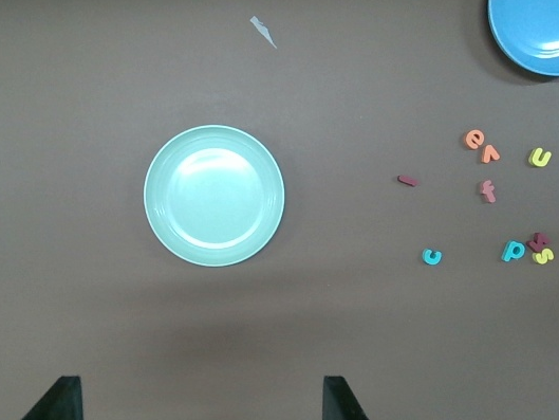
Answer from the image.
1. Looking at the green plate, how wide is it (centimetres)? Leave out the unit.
19.6
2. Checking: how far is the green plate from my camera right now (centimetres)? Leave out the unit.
59.2
